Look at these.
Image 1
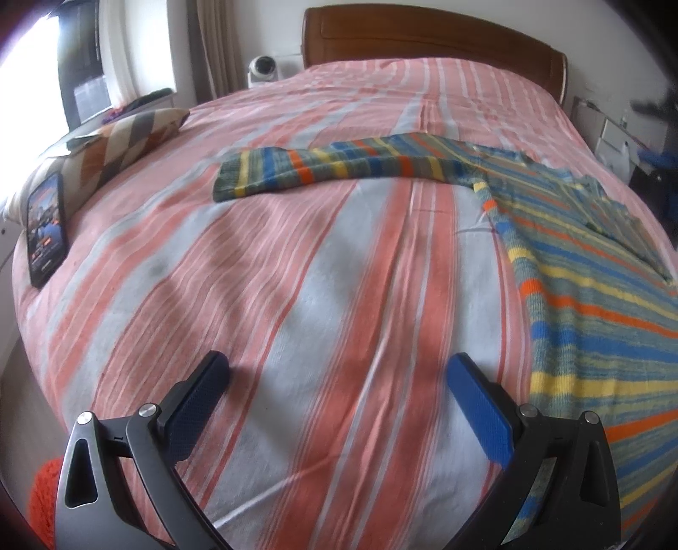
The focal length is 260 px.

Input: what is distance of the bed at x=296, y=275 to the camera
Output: 5.1 inches
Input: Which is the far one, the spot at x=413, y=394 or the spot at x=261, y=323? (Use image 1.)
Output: the spot at x=261, y=323
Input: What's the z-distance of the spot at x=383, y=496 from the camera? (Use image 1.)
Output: 2.7 inches
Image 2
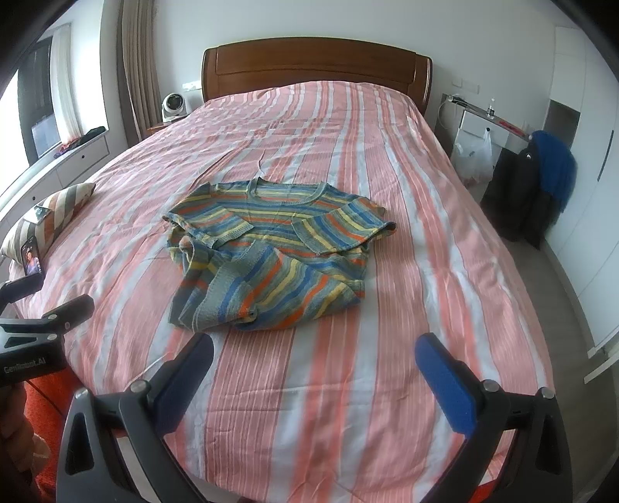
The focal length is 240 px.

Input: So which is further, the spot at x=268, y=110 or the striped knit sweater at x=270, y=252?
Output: the spot at x=268, y=110
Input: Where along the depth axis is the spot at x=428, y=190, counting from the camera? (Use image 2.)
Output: 21.3 inches
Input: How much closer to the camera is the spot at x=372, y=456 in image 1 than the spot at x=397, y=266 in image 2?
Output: 11.8 inches
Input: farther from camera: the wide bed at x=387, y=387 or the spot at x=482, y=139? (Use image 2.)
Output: the spot at x=482, y=139
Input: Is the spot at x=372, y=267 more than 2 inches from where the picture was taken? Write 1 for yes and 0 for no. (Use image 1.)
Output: 1
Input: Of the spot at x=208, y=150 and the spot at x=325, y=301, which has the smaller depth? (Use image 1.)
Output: the spot at x=325, y=301
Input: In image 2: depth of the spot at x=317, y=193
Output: 19.9 inches
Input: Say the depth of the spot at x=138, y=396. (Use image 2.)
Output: 2.1 inches
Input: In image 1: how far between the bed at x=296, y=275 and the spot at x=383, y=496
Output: 4.2 inches
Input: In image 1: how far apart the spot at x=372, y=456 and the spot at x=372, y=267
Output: 3.5 inches
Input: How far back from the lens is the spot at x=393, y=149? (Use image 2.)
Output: 30.8 inches
